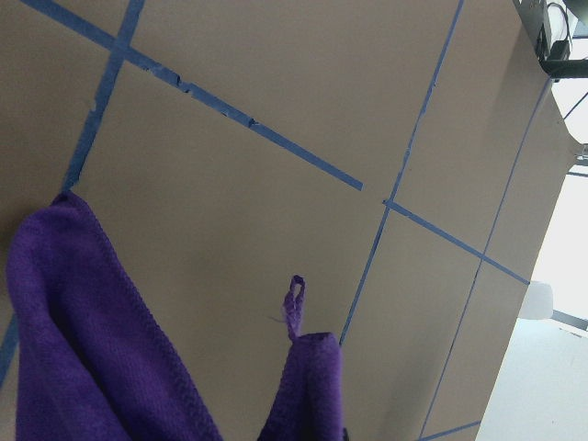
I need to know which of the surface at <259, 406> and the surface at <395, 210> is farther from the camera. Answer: surface at <395, 210>
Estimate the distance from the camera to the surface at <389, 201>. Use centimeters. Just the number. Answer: 58.5
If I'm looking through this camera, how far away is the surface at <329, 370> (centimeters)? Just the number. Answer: 15.1
